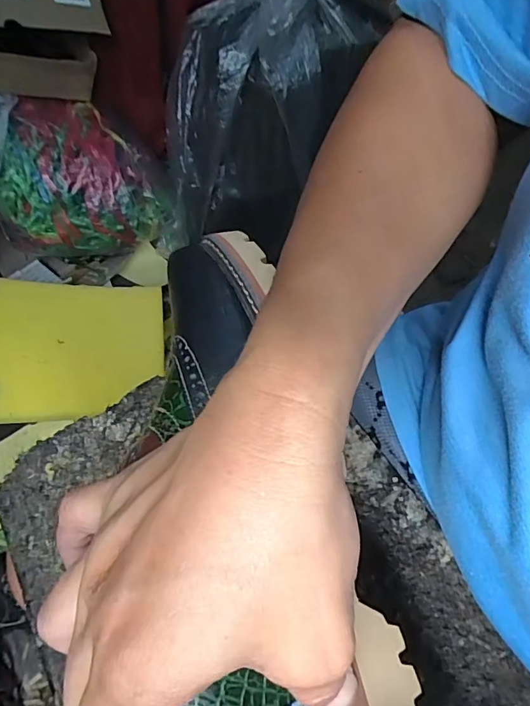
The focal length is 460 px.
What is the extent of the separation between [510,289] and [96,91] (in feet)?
2.407

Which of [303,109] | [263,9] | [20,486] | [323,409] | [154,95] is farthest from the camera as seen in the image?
[154,95]

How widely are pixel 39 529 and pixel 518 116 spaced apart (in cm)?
36.6

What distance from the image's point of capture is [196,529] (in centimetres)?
12.8

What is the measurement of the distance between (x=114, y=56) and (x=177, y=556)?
751 mm

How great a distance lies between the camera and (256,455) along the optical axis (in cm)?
13.2

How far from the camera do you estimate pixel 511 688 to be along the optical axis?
24.6 cm

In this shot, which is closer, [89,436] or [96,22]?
[89,436]

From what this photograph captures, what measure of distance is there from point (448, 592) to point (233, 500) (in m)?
0.208

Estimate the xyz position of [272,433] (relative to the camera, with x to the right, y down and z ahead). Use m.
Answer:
(0.002, 0.024, 0.135)

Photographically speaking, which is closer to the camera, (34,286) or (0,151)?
(0,151)

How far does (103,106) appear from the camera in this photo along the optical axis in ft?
2.462

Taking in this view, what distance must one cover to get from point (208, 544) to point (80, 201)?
2.307 feet

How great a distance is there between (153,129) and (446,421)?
30.20 inches

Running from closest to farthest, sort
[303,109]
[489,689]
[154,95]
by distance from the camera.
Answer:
[489,689] < [303,109] < [154,95]

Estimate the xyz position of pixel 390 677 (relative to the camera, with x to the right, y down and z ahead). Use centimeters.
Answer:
(4.9, 12.8, 18.0)

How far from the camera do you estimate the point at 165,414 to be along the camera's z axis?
8.39 inches

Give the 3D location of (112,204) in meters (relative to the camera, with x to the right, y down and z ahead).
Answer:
(-0.240, -0.233, 0.733)

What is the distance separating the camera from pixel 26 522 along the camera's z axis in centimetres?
31.4

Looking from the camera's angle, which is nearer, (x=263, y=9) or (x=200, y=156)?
(x=263, y=9)

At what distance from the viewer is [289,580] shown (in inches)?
4.88

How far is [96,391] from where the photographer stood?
707mm

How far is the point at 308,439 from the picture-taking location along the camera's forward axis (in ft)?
0.438
